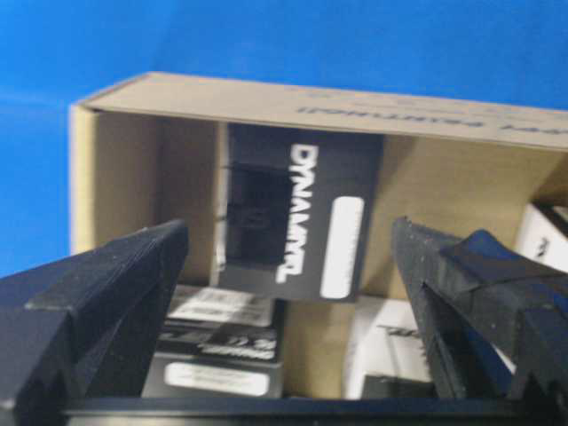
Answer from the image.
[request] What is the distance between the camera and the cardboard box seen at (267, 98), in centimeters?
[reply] about 18.3 centimeters
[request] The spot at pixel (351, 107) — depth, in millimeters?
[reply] about 179 millimeters
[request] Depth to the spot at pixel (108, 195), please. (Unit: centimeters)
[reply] about 17.8 centimeters
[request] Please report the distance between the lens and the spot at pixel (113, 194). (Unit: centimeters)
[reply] about 18.1 centimeters
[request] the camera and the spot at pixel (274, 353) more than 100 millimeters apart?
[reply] yes
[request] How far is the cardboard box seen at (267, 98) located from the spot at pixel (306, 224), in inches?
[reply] about 1.7 inches
